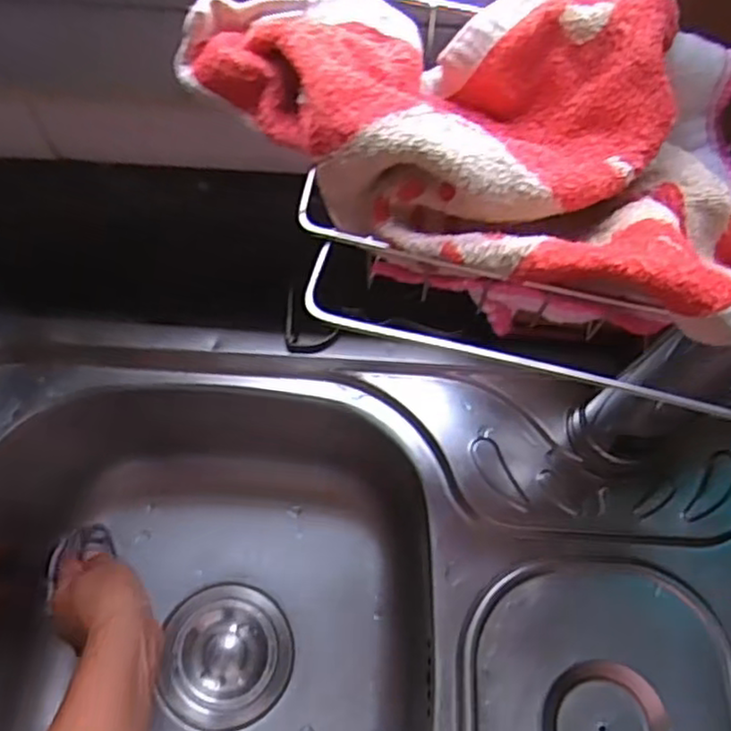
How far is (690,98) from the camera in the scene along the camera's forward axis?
0.257 metres

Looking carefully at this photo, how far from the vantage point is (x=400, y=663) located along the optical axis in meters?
0.548

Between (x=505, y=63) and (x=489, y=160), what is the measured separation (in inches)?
2.12

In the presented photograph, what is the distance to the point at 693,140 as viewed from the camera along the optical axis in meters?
0.268

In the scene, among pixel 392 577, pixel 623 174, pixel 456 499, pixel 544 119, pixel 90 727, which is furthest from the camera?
pixel 392 577

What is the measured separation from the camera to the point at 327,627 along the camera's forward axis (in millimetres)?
576

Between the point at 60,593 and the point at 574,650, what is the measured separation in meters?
0.341

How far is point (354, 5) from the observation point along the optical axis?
0.261 m

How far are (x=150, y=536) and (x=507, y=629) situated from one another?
0.328m

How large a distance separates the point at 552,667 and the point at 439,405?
176 mm

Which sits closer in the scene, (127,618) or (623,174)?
(623,174)

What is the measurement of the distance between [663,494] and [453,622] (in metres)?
0.160

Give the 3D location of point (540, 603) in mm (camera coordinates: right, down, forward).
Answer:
(109, 148, 429)

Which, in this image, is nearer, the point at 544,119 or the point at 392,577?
the point at 544,119

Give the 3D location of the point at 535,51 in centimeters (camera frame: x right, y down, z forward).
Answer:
(5.8, -10.7, 24.2)

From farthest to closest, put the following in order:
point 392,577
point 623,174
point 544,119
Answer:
point 392,577, point 544,119, point 623,174

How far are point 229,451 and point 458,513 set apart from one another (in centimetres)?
23.1

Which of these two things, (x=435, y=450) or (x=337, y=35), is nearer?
(x=337, y=35)

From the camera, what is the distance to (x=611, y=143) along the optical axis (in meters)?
0.234

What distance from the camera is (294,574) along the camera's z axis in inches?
23.42

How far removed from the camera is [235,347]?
479 mm

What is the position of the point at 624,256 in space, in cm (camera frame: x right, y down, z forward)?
(7.4, -3.1, 20.0)

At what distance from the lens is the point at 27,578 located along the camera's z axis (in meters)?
0.556
